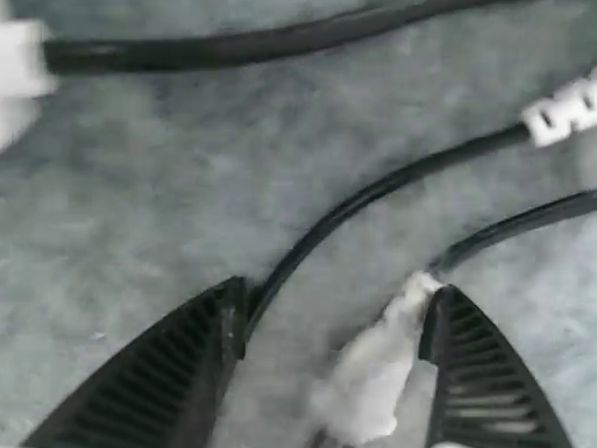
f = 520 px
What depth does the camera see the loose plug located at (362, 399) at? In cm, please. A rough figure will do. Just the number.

13

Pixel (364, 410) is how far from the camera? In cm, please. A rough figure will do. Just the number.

13

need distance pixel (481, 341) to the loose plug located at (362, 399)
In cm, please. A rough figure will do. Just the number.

4

